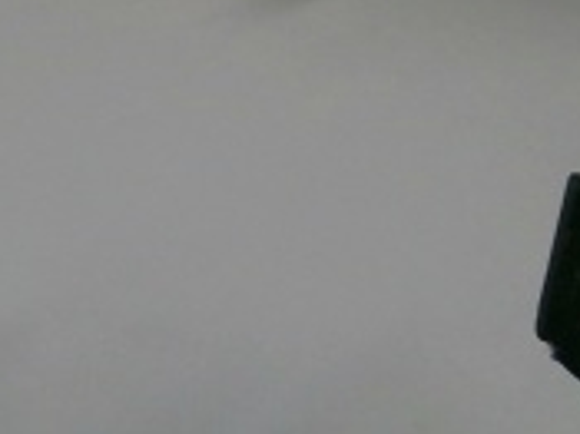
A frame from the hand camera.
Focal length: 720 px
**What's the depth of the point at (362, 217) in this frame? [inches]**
around 9.0 in

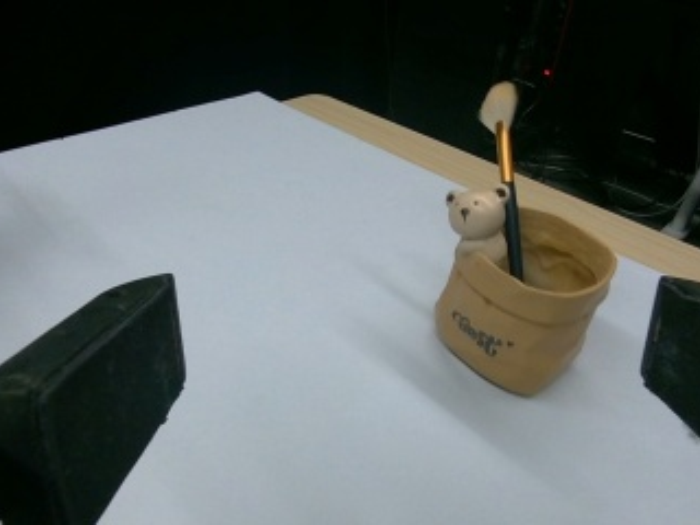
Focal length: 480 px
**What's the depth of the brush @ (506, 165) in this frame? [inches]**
around 9.7 in

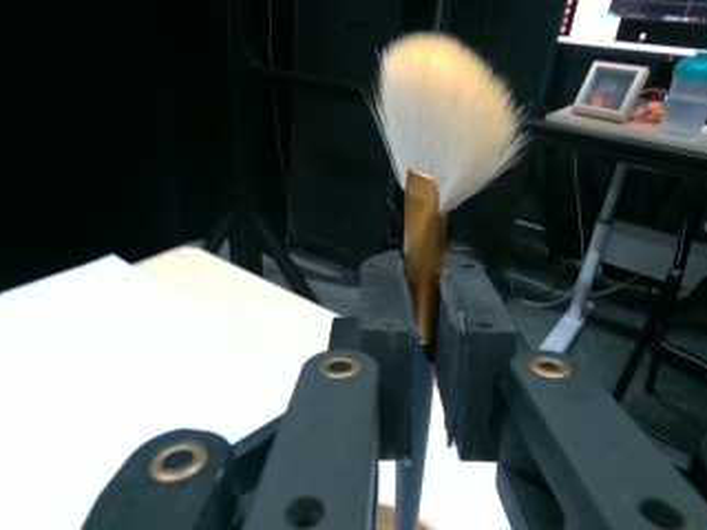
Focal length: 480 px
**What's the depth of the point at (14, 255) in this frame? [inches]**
around 46.9 in

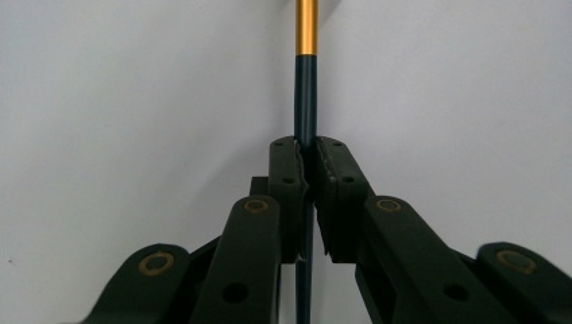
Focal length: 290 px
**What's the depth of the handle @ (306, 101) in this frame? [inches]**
around 3.5 in

